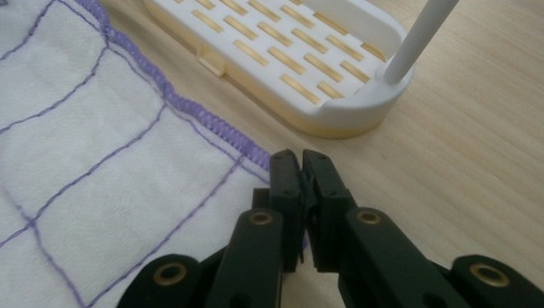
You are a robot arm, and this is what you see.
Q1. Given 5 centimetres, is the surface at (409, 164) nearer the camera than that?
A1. no

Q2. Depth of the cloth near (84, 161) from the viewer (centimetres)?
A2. About 12.8 centimetres from the camera.

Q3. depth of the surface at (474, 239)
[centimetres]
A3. 11.6 centimetres or so.

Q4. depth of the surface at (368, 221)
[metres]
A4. Close to 0.067 metres.

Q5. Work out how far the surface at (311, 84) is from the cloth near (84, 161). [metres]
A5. Estimated: 0.111 metres.

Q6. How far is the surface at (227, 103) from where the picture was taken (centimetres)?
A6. Close to 14.1 centimetres.

